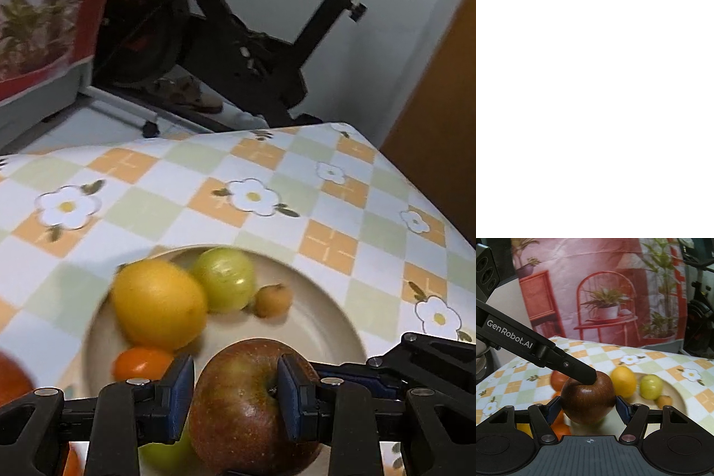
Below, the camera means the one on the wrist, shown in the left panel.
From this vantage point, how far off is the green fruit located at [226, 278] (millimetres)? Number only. 286
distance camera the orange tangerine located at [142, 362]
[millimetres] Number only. 230
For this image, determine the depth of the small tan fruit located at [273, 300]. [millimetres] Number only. 305
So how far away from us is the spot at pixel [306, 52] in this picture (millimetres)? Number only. 1061
